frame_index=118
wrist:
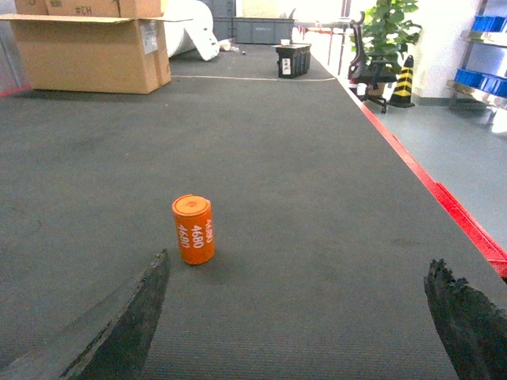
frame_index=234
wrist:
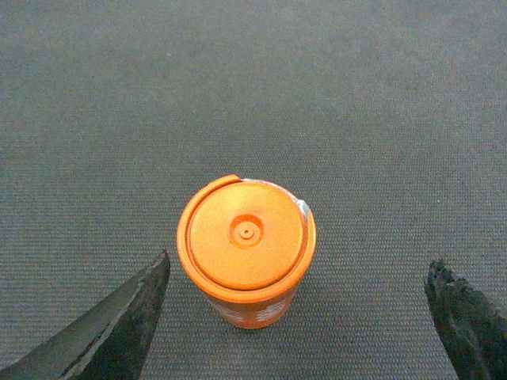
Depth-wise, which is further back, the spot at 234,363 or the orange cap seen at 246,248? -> spot at 234,363
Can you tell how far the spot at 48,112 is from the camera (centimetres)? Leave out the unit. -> 24.5
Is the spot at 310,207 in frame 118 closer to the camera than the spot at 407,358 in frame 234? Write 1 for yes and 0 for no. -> 0
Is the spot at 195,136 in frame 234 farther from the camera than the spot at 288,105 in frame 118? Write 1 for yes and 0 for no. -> 0
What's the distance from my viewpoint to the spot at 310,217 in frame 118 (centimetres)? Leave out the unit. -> 51.1
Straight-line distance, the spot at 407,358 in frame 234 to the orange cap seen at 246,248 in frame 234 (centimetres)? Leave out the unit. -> 11.7
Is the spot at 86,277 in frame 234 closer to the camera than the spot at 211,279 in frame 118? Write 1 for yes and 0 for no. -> 1
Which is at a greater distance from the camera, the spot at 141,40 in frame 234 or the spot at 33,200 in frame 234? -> spot at 141,40 in frame 234
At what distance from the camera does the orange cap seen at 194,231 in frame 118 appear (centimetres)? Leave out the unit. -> 38.1
